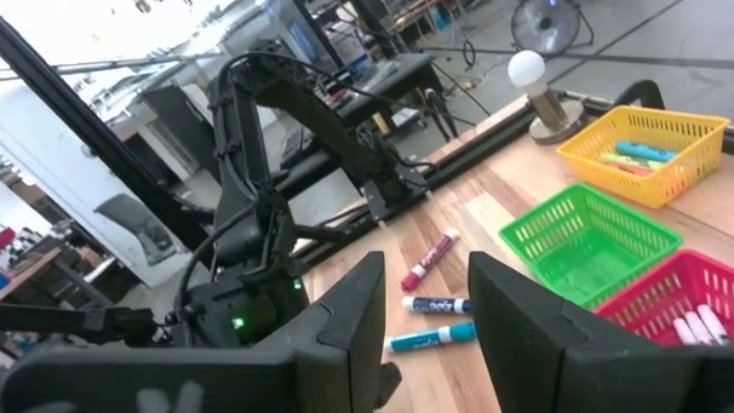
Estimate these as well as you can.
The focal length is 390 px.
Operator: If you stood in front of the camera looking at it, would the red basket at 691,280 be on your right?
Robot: no
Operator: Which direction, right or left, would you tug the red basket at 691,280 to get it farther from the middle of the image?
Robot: right
